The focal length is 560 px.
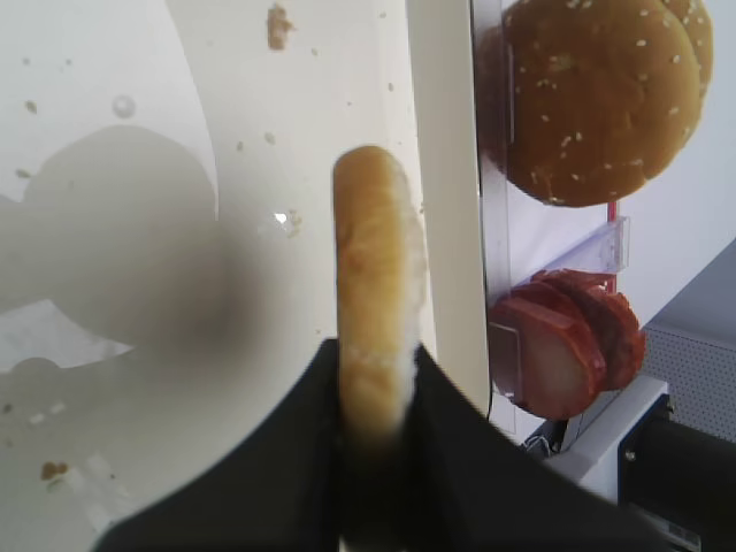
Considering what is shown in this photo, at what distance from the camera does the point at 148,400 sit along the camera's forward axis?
172 mm

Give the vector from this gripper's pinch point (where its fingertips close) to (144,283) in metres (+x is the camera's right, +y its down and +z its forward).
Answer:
(-0.067, -0.018, 0.044)

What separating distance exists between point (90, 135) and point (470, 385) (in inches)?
7.75

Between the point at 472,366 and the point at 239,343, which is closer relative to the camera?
the point at 239,343

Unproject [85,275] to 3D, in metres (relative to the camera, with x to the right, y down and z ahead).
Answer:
(-0.077, 0.007, 0.153)

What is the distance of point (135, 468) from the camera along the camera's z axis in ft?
0.57

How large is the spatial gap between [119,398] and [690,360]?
1957 millimetres

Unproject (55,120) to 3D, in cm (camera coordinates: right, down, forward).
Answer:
(-7.8, -3.2, 14.2)

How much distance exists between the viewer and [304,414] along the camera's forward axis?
0.09 metres

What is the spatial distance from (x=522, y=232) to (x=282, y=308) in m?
0.16

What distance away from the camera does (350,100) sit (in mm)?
208

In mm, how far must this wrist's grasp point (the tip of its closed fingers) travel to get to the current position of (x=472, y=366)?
155

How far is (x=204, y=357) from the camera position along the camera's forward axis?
18.3 cm

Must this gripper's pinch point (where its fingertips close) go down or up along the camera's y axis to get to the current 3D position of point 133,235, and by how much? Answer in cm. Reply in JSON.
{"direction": "up", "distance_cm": 3.2}

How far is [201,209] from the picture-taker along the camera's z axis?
17.3cm

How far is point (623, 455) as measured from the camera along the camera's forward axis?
1.332 feet

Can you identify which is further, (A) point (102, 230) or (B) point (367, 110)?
(B) point (367, 110)

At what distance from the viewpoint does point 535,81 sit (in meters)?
0.21

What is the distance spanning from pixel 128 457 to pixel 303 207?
9.6 centimetres

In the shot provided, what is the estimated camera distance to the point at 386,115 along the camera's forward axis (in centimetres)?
22.2

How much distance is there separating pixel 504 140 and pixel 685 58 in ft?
0.23

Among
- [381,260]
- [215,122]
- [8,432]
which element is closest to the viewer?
[381,260]

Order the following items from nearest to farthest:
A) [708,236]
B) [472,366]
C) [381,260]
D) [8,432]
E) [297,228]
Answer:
[381,260]
[8,432]
[297,228]
[472,366]
[708,236]

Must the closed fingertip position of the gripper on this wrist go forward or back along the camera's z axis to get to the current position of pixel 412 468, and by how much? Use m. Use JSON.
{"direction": "back", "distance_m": 0.033}

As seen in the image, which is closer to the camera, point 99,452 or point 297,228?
point 99,452

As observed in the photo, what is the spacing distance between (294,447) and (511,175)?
0.19m

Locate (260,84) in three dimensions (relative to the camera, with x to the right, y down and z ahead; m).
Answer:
(-0.035, -0.053, 0.181)
